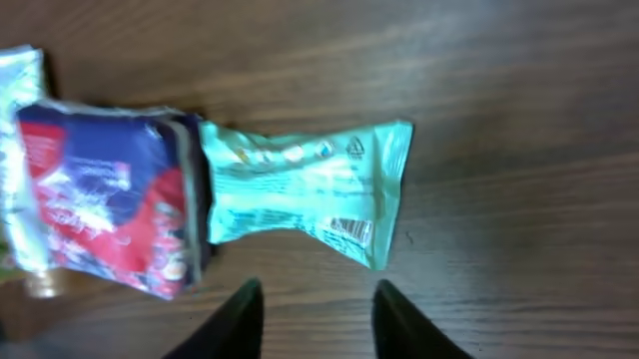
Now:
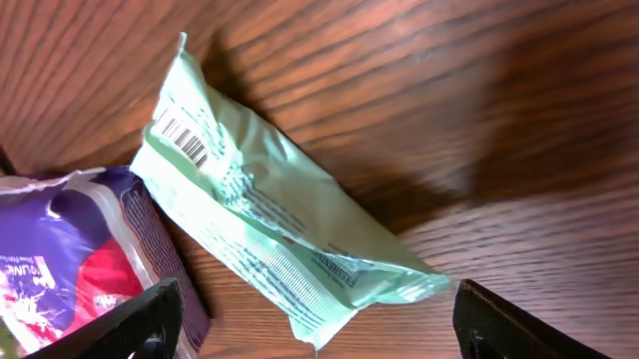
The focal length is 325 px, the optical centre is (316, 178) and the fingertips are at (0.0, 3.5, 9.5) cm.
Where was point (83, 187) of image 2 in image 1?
[168, 123]
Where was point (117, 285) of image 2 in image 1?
[175, 200]
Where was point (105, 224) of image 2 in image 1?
[177, 154]
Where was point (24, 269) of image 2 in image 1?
[104, 172]
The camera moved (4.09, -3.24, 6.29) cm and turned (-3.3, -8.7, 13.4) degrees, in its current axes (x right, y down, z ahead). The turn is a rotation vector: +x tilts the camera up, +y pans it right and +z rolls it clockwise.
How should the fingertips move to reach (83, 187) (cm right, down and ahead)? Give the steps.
In image 1: (168, 123)
Lens distortion: small
With the camera's turn undone = (168, 123) rotated by (3.3, 8.7, -13.4) degrees = (213, 136)
Shift in x = 213 - 83 = 130 px
Pixels from centre = 213 - 316 = -103 px
Depth = (focal length * move right - pixels from centre * move ahead) / shift = (325 * 4.09 - (-103) * 6.29) / 130 = (1329.25 - (-647.87)) / 130 = 1977.12 / 130 = 15.2 cm
Right of the camera = (x - centre x) * depth / focal length = (83 - 316) * 15.2 / 325 = -10.9 cm
Down from the camera = (y - centre y) * depth / focal length = (187 - 178) * 15.2 / 325 = 0.4 cm
Offset = (right, down, depth) - fingertips = (-10.9, 0.4, 15.2) - (0.0, 3.5, 9.5) = (-10.9, -3.1, 5.7) cm
Between the fingers? no
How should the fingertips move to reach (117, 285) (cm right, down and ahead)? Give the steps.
In image 1: (175, 200)
Lens distortion: small
With the camera's turn undone = (175, 200) rotated by (3.3, 8.7, -13.4) degrees = (237, 206)
Shift in x = 237 - 117 = 120 px
Pixels from centre = 237 - 316 = -79 px
Depth = (focal length * move right - pixels from centre * move ahead) / shift = (325 * 4.09 - (-79) * 6.29) / 120 = (1329.25 - (-496.91)) / 120 = 1826.16 / 120 = 15.2 cm
Right of the camera = (x - centre x) * depth / focal length = (117 - 316) * 15.2 / 325 = -9.3 cm
Down from the camera = (y - centre y) * depth / focal length = (285 - 178) * 15.2 / 325 = 5.0 cm
Offset = (right, down, depth) - fingertips = (-9.3, 5.0, 15.2) - (0.0, 3.5, 9.5) = (-9.3, 1.5, 5.7) cm
Between the fingers? no
